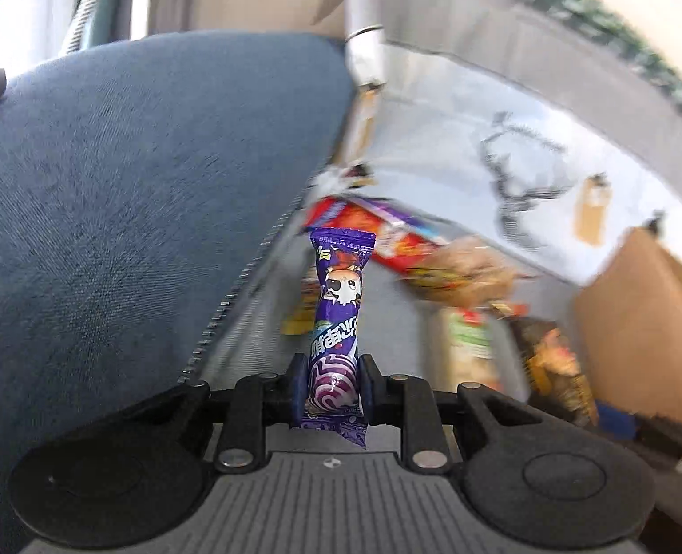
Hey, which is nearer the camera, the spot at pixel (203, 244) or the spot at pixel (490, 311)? spot at pixel (203, 244)
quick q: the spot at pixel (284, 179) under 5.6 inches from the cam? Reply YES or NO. NO.
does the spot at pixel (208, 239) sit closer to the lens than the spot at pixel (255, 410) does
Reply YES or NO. NO.
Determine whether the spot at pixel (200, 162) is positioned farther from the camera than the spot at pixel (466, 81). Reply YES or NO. NO.
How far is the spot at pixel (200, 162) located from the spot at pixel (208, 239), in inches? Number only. 1.3
